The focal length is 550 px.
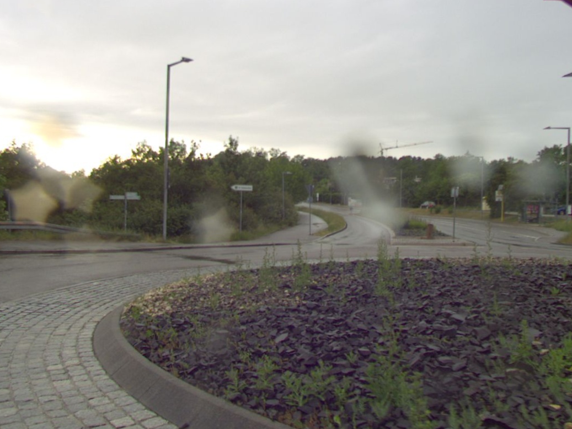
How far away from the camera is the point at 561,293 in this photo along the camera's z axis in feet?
24.1

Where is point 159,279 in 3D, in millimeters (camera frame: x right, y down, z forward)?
(-2959, 1471, 12771)

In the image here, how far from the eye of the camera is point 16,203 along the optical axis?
96.9 feet

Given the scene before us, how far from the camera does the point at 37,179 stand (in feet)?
104

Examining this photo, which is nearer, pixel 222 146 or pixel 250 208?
pixel 250 208

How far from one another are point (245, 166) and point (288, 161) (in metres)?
23.1

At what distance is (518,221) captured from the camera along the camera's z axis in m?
64.9

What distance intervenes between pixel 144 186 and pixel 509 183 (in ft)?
139

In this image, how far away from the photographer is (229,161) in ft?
165

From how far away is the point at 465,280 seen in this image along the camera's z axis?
8.64m

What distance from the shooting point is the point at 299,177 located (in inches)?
2780

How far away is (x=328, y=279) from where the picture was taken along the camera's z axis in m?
10.2

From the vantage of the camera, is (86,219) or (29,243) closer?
(29,243)

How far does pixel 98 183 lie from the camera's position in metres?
43.5

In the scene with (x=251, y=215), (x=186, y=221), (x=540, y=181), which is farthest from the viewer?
(x=540, y=181)

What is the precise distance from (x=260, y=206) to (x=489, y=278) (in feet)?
115

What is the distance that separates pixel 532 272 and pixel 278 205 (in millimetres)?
40896

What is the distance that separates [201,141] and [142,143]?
4793mm

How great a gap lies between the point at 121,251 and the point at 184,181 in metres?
14.5

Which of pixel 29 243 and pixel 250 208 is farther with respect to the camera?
pixel 250 208

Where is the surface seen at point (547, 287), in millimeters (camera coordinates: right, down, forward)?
(3514, 946, 7603)

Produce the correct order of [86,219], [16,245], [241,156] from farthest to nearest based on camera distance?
[241,156] → [86,219] → [16,245]

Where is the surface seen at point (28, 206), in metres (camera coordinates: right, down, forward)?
(-15.38, -0.47, 32.32)
